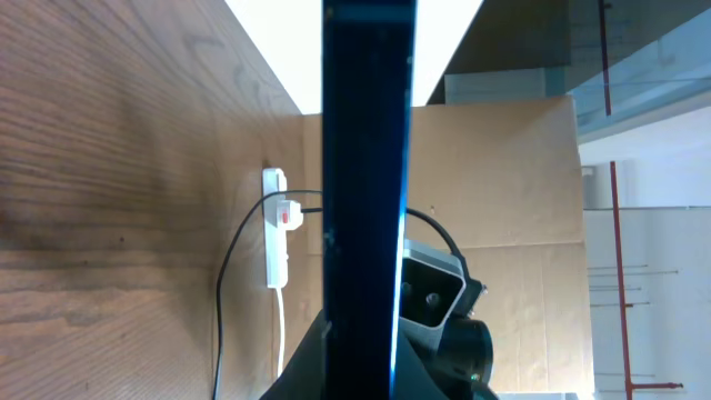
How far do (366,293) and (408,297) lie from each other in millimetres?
175

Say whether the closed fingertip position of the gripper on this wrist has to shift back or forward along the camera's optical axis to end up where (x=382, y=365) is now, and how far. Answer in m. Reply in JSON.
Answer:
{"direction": "back", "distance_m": 0.036}

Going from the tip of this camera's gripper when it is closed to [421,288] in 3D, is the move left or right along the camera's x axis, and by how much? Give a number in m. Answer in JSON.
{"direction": "right", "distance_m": 0.040}

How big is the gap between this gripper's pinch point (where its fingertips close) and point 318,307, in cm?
99.3

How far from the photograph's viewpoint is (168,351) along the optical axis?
31.1 cm

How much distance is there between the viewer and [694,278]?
282.8 cm

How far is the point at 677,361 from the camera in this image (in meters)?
2.837

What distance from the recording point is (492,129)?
3.250 feet

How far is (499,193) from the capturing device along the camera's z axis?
3.253 ft

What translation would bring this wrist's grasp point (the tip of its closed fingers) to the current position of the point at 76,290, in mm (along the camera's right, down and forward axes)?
(-170, 21, 121)

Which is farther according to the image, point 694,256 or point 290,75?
point 694,256

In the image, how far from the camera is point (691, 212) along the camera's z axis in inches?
110.79

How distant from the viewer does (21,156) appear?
18.7 centimetres

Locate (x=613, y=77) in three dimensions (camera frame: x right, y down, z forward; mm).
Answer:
(2029, -973, 2832)

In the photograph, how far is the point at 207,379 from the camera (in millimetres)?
382

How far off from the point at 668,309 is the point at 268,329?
3522mm

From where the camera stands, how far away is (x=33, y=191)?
192mm

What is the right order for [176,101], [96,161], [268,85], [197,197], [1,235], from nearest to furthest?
[1,235] → [96,161] → [176,101] → [197,197] → [268,85]

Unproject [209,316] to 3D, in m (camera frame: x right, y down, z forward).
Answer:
(-0.163, 0.128, 0.395)

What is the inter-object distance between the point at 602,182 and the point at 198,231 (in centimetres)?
331.8

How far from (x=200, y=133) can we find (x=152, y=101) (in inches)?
3.51

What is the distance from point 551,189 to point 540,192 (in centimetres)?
3.1

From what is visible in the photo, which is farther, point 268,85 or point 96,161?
point 268,85

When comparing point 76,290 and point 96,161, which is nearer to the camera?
point 76,290

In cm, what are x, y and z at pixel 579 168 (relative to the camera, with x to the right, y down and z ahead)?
(60.2, -8.6, 97.5)

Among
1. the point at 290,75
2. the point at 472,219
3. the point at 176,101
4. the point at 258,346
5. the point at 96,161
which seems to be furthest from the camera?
the point at 472,219

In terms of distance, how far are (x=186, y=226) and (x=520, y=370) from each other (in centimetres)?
99.1
